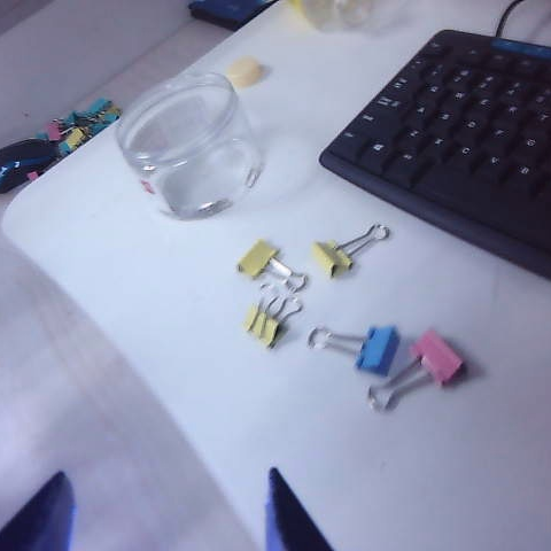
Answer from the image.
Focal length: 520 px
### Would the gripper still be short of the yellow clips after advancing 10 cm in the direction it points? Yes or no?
yes

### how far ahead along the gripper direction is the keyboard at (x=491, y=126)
26.4 cm

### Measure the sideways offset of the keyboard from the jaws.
17.0 cm to the right

